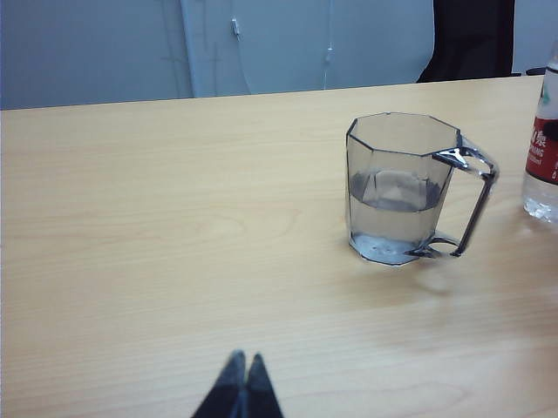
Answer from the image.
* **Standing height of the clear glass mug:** 4.1 inches
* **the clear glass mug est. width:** 3.9 inches
